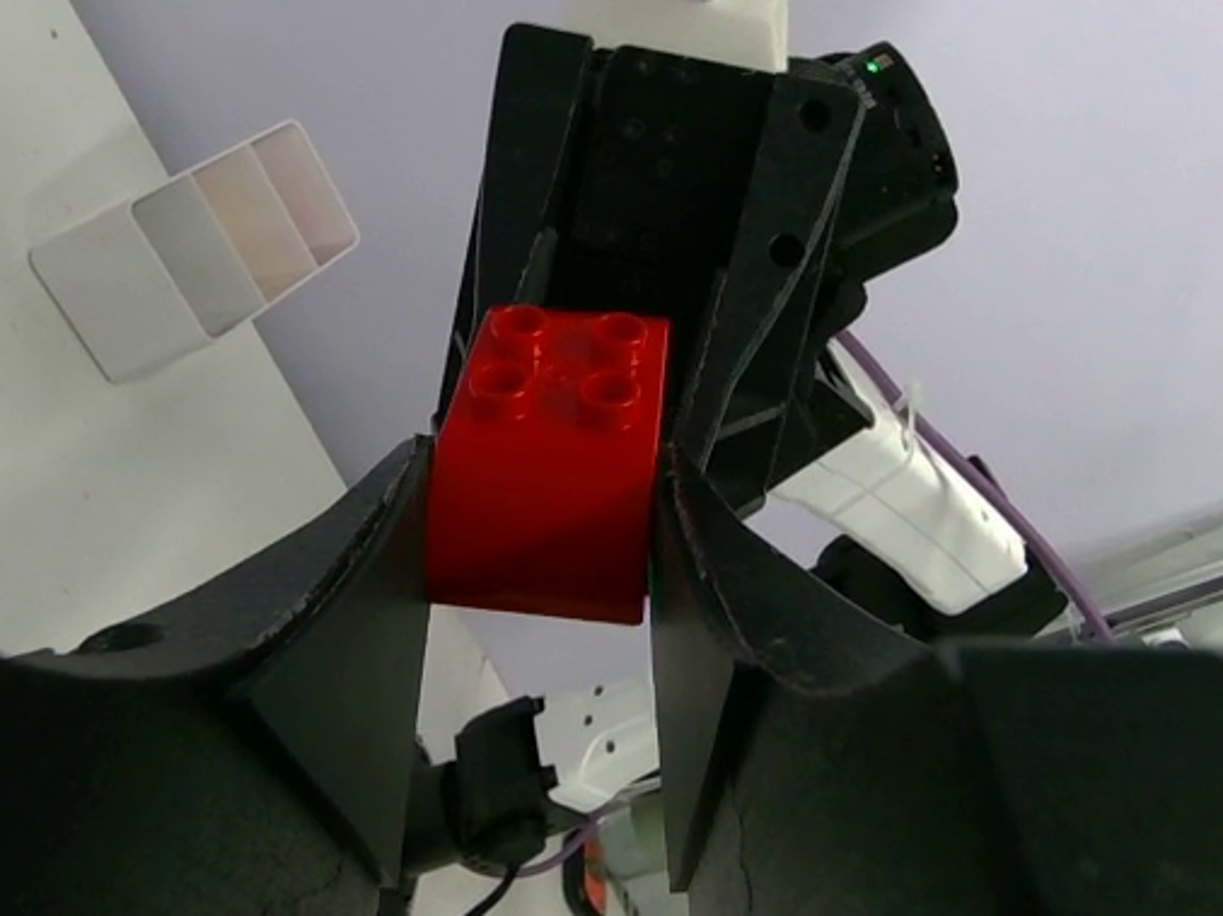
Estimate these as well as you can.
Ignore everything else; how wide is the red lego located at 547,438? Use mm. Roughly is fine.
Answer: The span of the red lego located at 547,438 from edge to edge is 30 mm.
